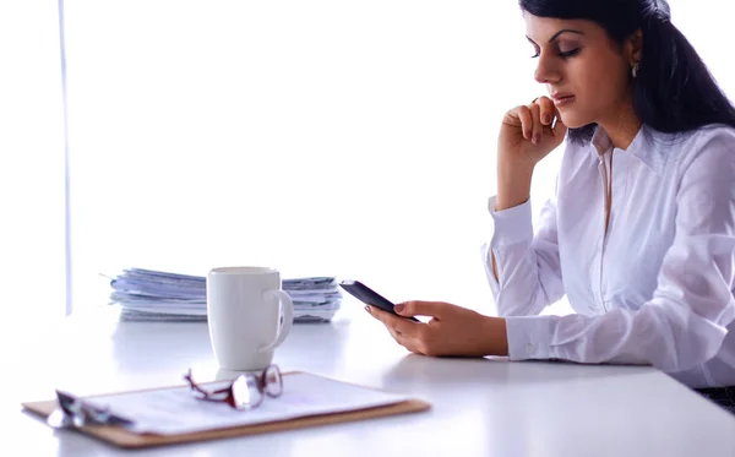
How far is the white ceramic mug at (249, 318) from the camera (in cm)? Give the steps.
Edge pixels: (249, 266), (249, 371)
True size ≈ 12.9 cm
Size in pixels = 371 - 266 = 105 px
Focal length ≈ 1010 px
Depth = focal length × true size / size in pixels = 1010 × 12.9 / 105 = 124.1 cm
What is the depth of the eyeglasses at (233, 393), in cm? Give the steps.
Edge pixels: (190, 390), (283, 384)
True size ≈ 9.3 cm
Size in pixels = √((283 - 190)² + (390 - 384)²) = 93 px
Depth = focal length × true size / size in pixels = 1010 × 9.3 / 93 = 101.0 cm
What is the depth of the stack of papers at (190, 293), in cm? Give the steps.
Edge pixels: (110, 294), (341, 296)
True size ≈ 38.4 cm
Size in pixels = √((341 - 110)² + (296 - 294)²) = 231 px
Depth = focal length × true size / size in pixels = 1010 × 38.4 / 231 = 167.9 cm
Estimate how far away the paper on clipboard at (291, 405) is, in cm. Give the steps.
Edge pixels: (127, 427), (405, 397)
True size ≈ 27.2 cm
Size in pixels = √((405 - 127)² + (427 - 397)²) = 280 px
Depth = focal length × true size / size in pixels = 1010 × 27.2 / 280 = 98.1 cm
